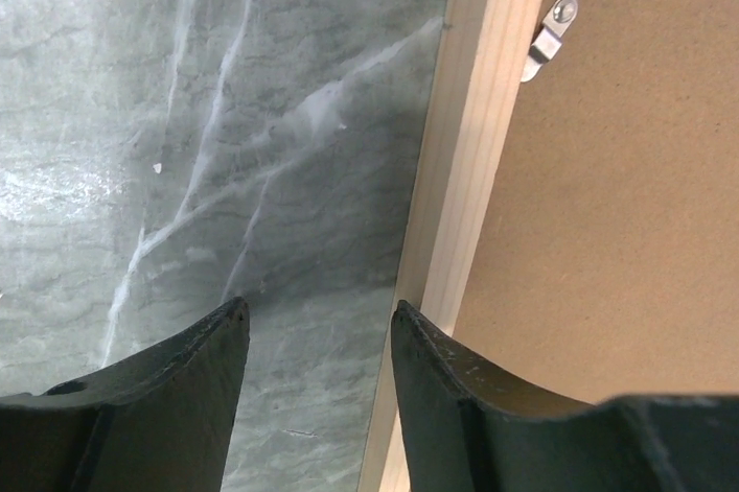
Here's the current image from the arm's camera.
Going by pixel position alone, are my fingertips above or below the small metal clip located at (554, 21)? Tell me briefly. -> In the image, the fingertips are below the small metal clip located at (554, 21).
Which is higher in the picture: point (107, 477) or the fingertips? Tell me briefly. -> In the picture, the fingertips appear higher than point (107, 477).
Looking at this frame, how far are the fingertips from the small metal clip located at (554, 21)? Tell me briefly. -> The small metal clip located at (554, 21) sits 10.8cm from the gripper's fingertips.
